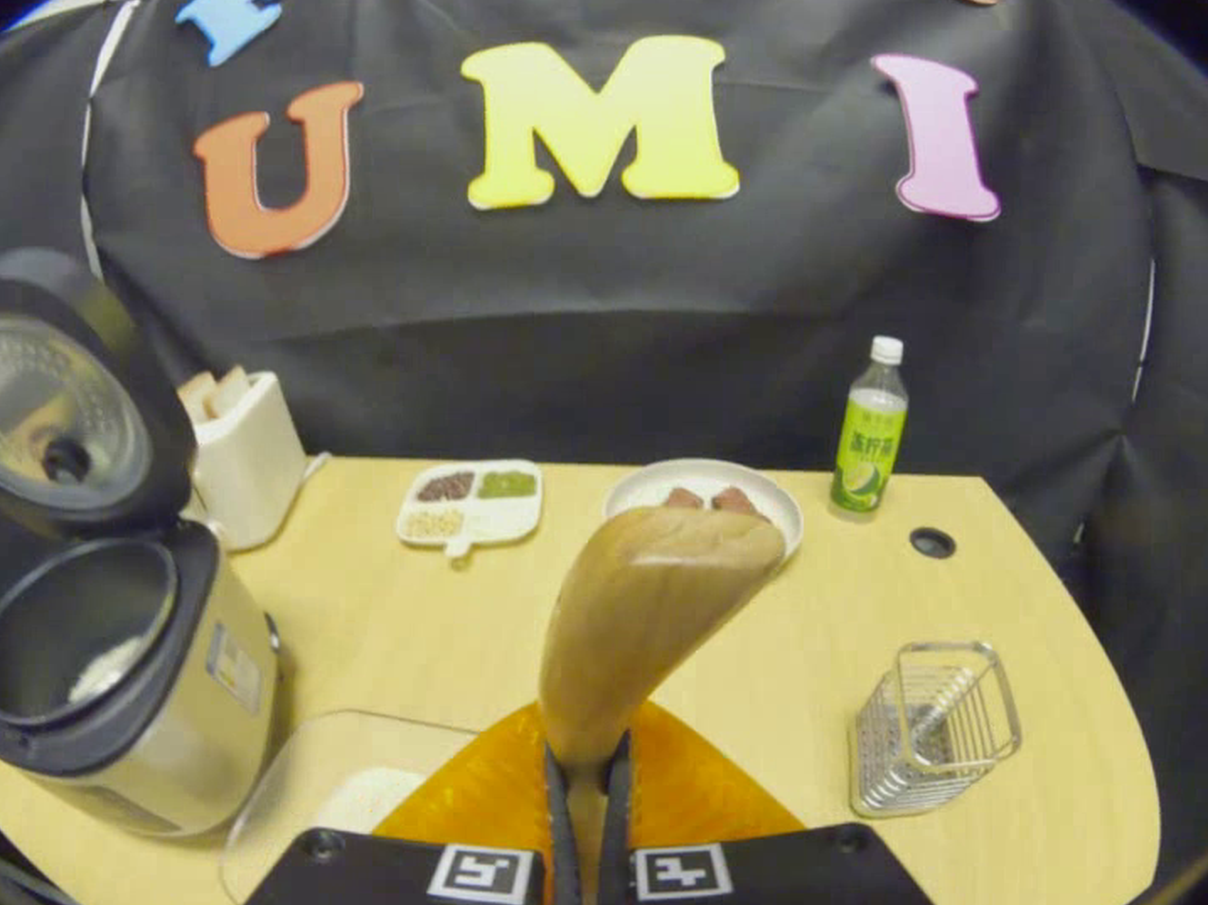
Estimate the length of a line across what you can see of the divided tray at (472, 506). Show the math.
Real size ≈ 16.1 cm
Edges: (399, 513), (542, 507)
Size in pixels = √((542 − 399)² + (513 − 507)²) = 143 px
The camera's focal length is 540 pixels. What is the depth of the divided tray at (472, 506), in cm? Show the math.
Distance from the camera = focal length × real size / size in pixels = 540 × 16.1 / 143 = 60.8 cm
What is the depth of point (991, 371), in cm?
59.9
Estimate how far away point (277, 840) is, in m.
0.247
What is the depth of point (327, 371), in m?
0.752
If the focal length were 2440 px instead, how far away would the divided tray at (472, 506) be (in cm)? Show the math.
Distance from the camera = focal length × real size / size in pixels = 2440 × 16.1 / 143 = 274.7 cm
